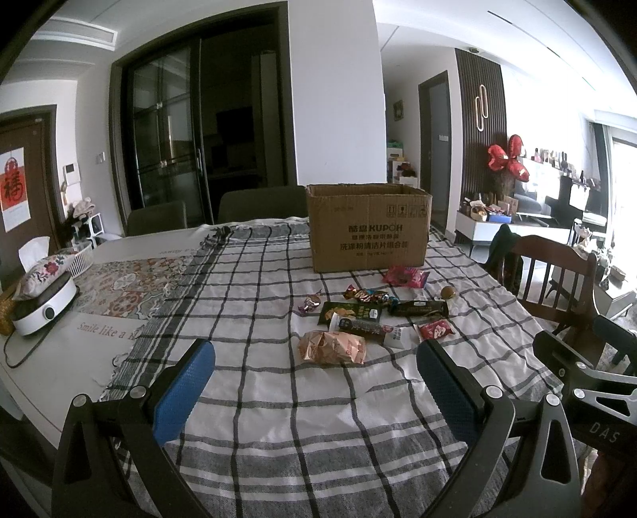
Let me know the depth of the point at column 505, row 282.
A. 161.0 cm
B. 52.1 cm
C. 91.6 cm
B. 52.1 cm

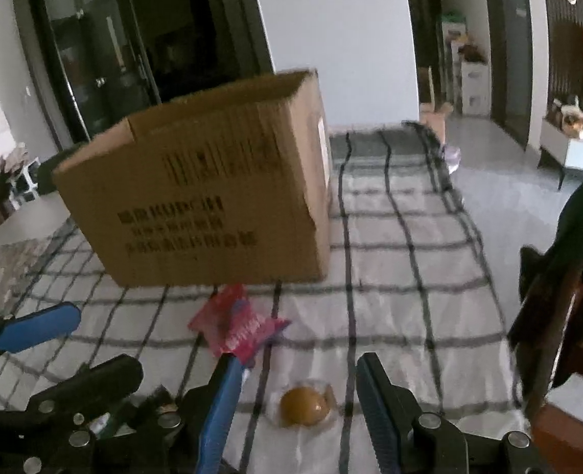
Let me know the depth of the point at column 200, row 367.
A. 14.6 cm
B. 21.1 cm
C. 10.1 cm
B. 21.1 cm

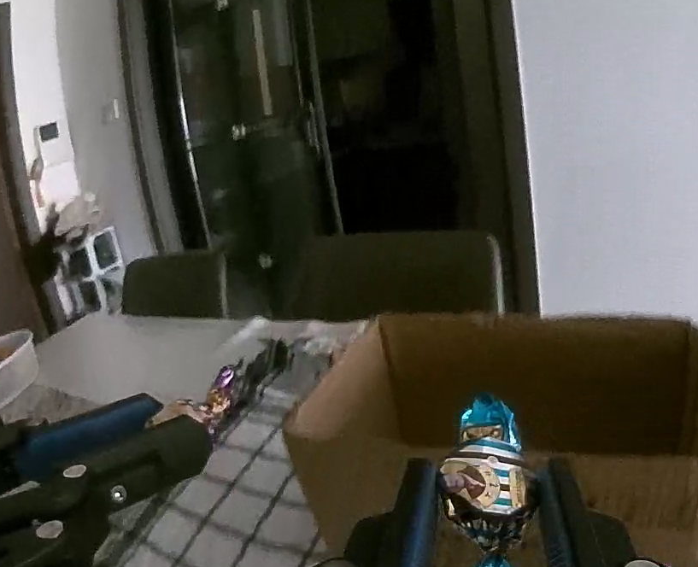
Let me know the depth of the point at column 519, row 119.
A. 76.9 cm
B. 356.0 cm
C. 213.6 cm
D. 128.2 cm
D. 128.2 cm

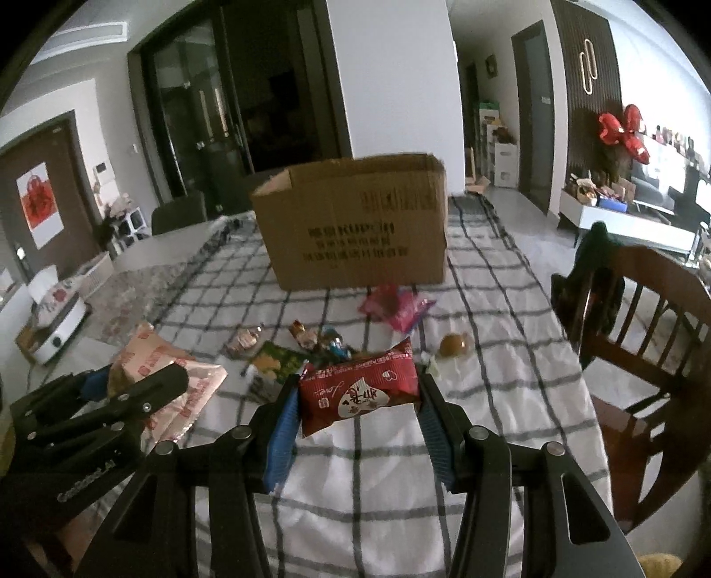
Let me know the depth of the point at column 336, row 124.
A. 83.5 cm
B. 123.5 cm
B. 123.5 cm

